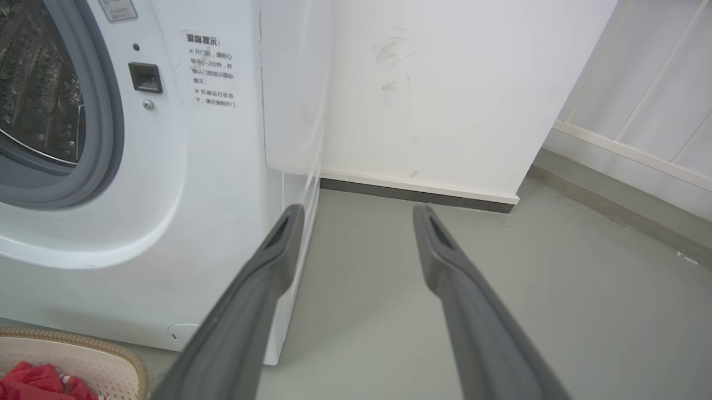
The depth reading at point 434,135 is 33 in.
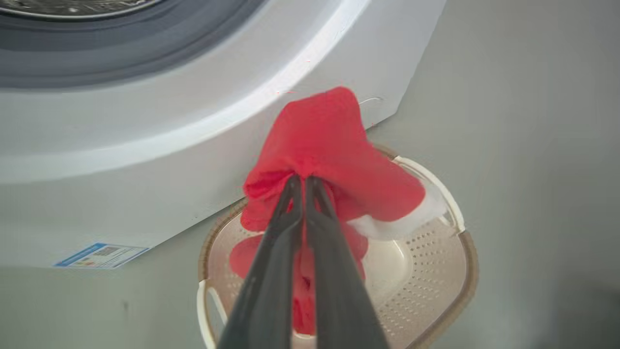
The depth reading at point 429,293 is 13 in.
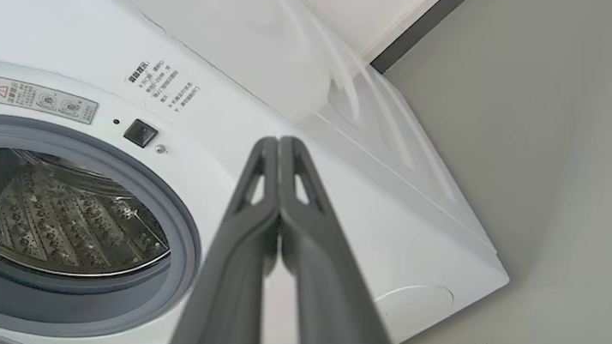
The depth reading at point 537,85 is 27 in.
